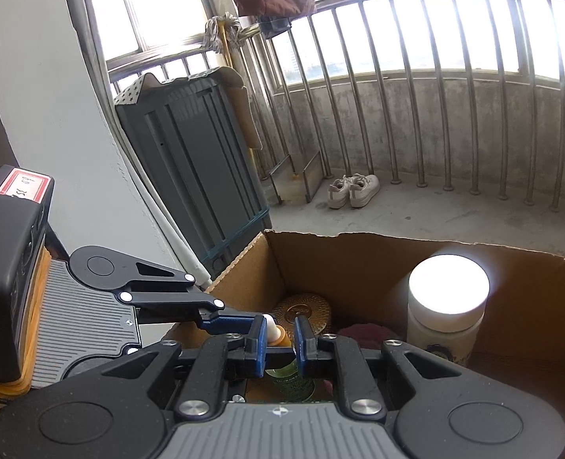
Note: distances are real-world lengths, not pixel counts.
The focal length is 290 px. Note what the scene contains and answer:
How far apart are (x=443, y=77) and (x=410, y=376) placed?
1433 millimetres

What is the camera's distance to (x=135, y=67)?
47.89 inches

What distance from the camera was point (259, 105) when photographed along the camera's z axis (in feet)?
5.889

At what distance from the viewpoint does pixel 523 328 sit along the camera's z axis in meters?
0.161

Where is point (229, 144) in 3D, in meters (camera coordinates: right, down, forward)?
(-0.205, -0.330, 1.104)

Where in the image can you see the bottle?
[277, 334]

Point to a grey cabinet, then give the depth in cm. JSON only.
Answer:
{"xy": [196, 161], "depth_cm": 101.3}

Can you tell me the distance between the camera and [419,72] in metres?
1.143

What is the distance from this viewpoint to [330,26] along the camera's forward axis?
1.273 metres

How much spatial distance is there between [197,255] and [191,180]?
0.283m

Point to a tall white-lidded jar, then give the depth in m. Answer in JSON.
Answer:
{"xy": [447, 299], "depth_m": 0.142}

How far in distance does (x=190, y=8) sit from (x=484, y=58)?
1.690m

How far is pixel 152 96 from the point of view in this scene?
2.700ft

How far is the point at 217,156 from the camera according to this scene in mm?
1078

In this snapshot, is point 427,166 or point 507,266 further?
point 427,166

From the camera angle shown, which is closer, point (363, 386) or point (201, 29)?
point (363, 386)

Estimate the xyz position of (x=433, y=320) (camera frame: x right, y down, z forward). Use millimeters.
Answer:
(84, 49, 142)

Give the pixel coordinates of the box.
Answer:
(362, 236)

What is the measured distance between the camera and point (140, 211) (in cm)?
83.3

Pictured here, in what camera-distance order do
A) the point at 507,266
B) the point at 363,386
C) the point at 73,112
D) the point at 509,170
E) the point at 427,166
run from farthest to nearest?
the point at 427,166 > the point at 509,170 > the point at 73,112 > the point at 507,266 > the point at 363,386

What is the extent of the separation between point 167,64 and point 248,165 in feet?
2.742

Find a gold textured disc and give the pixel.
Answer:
(303, 309)
